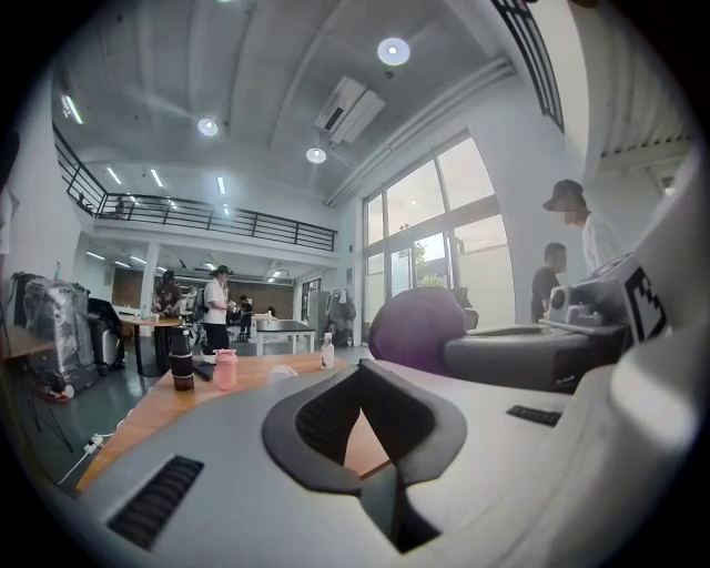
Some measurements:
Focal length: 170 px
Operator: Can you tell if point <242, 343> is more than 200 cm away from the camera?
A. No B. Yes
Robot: B
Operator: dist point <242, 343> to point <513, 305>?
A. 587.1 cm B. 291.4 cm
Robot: A
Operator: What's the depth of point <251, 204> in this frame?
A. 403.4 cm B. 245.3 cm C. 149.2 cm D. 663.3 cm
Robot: A
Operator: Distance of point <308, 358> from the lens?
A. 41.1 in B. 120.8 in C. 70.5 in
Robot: A
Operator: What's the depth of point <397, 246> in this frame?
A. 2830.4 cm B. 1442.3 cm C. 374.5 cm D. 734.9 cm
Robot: C
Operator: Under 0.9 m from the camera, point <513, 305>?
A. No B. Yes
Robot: A
